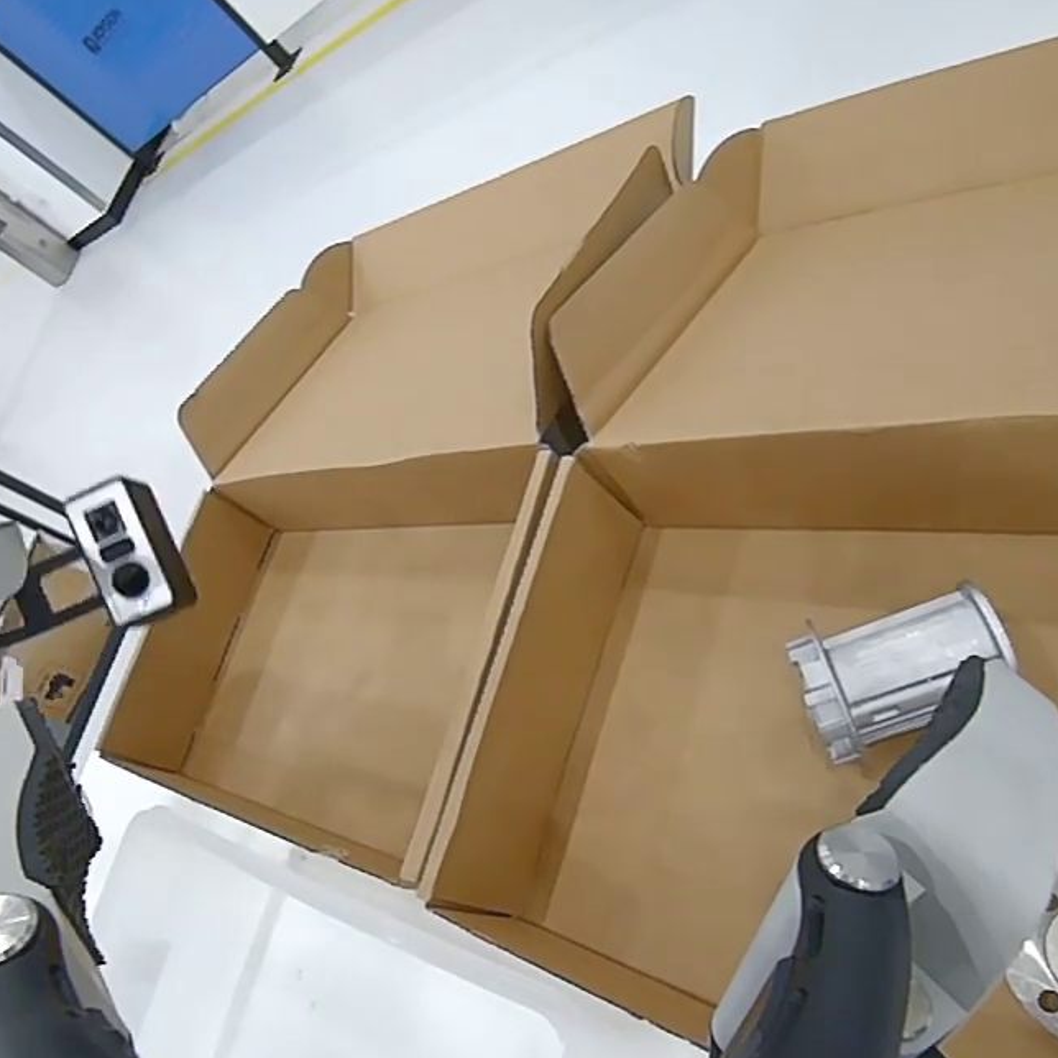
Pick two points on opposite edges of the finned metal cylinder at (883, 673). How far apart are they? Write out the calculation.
Physical size ≈ 6.8 cm
Edges: (805, 710), (1002, 619)
Apparent size = sqrt((1002 - 805)^2 + (710 - 619)^2) = 217 px
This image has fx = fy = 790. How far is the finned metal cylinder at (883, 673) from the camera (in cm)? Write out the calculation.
Depth = focal length * physical size / apparent size = 790 * 6.8 / 217 = 24.8 cm
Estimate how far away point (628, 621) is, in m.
0.384
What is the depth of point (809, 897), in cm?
7.6
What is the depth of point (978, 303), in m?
0.292
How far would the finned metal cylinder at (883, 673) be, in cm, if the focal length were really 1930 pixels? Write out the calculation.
Depth = focal length * physical size / apparent size = 1930 * 6.8 / 217 = 60.5 cm
